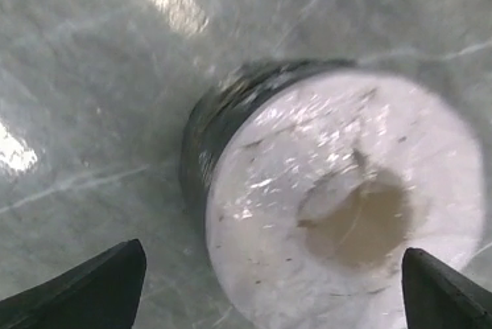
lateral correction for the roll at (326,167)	Right.
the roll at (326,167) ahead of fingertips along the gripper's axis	1.1 inches.
